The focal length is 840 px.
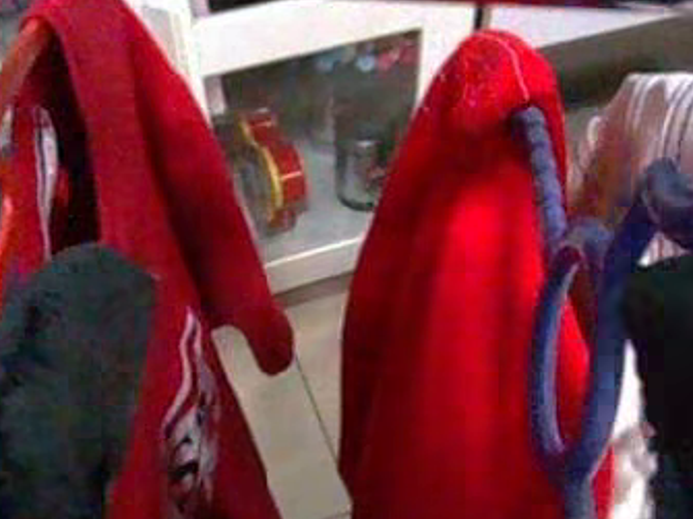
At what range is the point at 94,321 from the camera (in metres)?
0.089

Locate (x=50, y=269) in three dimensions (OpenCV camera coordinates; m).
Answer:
(-0.032, 0.001, 0.091)

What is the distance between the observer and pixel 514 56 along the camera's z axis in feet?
0.858

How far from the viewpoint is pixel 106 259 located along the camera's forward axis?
0.100 m

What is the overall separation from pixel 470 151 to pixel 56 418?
196 mm

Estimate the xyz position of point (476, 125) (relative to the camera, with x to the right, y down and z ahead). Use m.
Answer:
(0.040, -0.041, 0.255)

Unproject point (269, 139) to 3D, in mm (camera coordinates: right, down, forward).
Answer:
(-87, -136, 943)

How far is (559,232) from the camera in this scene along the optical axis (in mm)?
219

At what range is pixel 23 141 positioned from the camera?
0.219m

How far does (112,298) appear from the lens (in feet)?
0.312

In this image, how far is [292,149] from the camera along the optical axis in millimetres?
955

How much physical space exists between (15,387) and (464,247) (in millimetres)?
188

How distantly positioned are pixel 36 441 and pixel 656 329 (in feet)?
0.213

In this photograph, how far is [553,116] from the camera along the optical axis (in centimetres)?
25.7

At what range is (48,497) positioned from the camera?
7.0 centimetres

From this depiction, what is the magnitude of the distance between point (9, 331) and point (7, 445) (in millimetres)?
13
